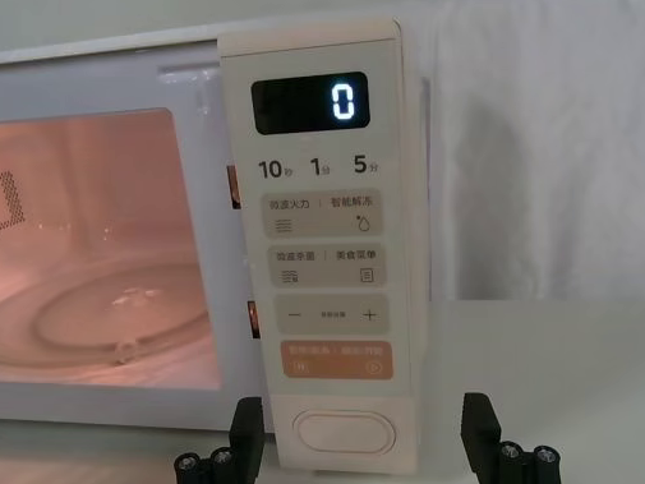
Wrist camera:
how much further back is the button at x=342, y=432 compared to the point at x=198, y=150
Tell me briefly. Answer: About 3.7 cm.
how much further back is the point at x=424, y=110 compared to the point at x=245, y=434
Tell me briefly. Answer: About 37.9 cm.
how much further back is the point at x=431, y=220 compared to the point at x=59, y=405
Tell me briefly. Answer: About 23.5 cm.
